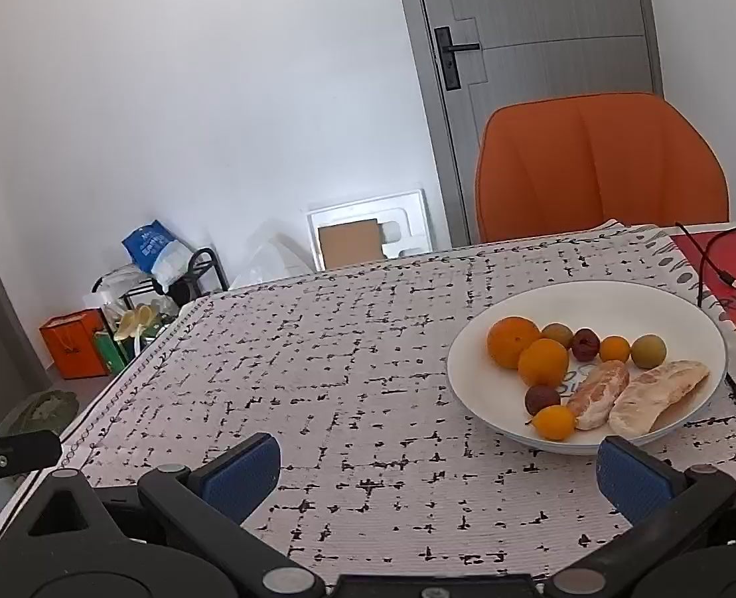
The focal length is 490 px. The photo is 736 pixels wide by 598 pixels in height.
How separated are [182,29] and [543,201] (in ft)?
5.52

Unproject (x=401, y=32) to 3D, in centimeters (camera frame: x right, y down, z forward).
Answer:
(9.1, -96.1, 160.0)

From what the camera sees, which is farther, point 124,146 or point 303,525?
point 124,146

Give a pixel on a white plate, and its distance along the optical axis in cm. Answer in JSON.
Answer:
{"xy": [674, 306], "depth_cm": 34.0}

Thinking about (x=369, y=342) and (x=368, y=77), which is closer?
(x=369, y=342)

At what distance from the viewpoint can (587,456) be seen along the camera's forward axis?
11.13 inches

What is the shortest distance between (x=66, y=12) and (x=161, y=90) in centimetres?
74.1

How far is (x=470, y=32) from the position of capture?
1.54 meters

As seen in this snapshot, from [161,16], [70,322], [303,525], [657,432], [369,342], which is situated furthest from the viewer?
[70,322]

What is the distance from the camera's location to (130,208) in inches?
83.00

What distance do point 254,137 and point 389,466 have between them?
178.5 centimetres

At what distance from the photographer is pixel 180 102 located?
6.077 feet

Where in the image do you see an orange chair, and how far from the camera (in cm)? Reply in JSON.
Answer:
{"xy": [601, 167], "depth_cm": 81.8}

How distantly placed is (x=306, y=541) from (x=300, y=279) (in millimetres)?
458

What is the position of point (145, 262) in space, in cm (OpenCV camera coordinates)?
(-94.9, -15.9, 194.8)

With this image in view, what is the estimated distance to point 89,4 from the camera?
66.38 inches

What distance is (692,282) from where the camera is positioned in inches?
16.16

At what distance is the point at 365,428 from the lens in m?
0.37

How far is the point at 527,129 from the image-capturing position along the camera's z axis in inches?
32.00

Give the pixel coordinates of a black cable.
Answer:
(706, 259)
